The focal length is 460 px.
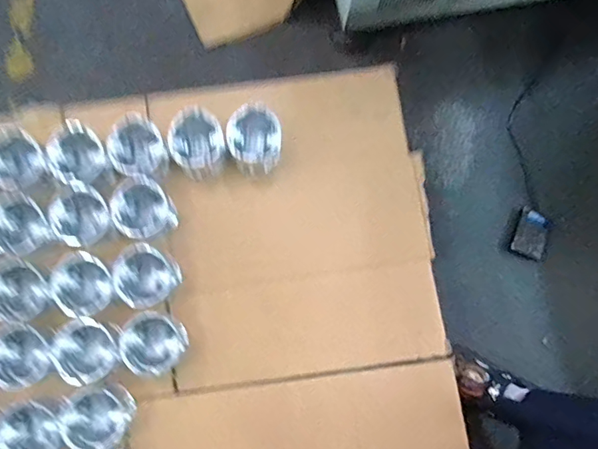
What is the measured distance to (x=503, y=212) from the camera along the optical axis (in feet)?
3.574

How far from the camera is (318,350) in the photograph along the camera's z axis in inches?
30.99

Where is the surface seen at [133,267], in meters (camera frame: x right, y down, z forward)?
(-0.273, 0.071, 0.747)

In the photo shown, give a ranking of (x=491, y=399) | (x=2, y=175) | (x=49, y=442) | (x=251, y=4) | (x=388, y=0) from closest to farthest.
(x=49, y=442) → (x=2, y=175) → (x=491, y=399) → (x=388, y=0) → (x=251, y=4)

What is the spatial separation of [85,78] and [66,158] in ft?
1.431

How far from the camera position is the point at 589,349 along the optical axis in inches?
39.51

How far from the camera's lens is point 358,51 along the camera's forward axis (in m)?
1.120

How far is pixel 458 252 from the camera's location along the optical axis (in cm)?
109.1

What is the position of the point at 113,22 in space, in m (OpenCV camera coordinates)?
(-0.470, -0.509, 1.147)

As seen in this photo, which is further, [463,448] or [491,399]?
[491,399]

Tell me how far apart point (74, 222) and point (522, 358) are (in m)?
0.948

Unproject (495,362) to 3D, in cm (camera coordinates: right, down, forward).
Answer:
(42.5, 29.8, 102.4)

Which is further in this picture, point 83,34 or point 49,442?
point 83,34

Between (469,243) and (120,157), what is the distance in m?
0.781

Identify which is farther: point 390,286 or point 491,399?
point 491,399

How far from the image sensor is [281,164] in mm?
843

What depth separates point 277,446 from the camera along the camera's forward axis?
77.4 cm

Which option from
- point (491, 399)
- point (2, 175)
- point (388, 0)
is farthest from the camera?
point (388, 0)

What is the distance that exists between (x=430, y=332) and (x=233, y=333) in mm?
341

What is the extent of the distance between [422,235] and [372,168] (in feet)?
0.500

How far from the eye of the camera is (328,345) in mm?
786

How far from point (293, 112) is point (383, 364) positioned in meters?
0.476

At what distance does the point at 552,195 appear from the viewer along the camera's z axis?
1119mm
